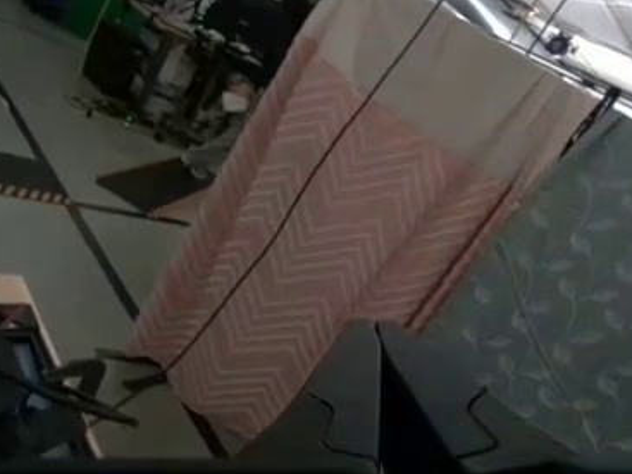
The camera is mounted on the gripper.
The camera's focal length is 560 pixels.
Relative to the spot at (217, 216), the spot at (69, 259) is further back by 0.60 meters.
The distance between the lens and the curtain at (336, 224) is 1.87 meters.
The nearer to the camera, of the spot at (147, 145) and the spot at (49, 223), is the spot at (49, 223).
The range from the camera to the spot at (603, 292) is 1.57 meters.
